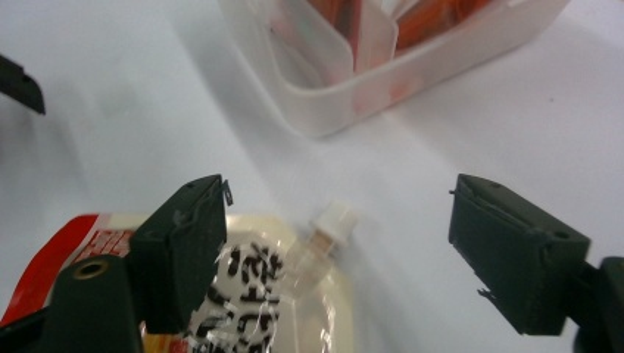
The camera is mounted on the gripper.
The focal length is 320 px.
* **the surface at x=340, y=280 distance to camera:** 14.8 cm
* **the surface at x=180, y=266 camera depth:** 6.9 cm
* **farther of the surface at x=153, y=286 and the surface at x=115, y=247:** The surface at x=115, y=247
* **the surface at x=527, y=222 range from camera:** 6.9 cm
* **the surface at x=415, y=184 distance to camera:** 18.3 cm
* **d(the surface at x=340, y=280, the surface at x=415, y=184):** 7.2 cm
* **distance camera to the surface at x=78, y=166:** 20.3 cm
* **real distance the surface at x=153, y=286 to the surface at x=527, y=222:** 8.1 cm
